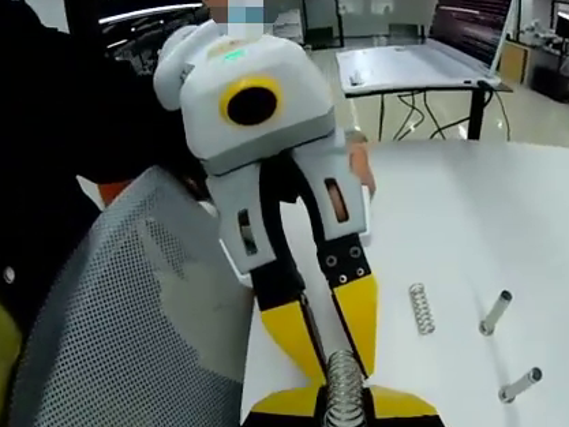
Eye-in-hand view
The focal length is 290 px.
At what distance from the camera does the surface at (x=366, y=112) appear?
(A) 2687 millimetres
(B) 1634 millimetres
A

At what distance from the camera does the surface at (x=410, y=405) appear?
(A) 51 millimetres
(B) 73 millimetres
B

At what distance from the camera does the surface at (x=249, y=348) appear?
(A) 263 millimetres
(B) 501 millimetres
A

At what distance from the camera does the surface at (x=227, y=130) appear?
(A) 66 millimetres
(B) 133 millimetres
B

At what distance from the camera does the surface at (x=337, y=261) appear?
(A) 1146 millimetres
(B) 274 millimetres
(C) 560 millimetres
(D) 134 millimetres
D

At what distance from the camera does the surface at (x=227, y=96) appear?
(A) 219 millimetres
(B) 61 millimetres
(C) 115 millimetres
C

